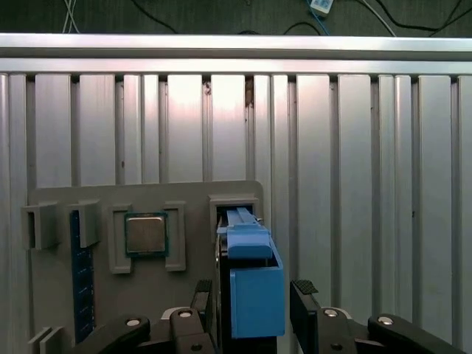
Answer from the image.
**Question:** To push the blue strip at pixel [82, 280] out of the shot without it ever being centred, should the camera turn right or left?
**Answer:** Right.

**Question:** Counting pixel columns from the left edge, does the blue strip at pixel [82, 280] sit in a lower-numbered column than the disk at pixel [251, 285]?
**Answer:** Yes.

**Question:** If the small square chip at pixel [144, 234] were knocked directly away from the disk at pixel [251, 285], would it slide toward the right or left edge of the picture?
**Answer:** Left.

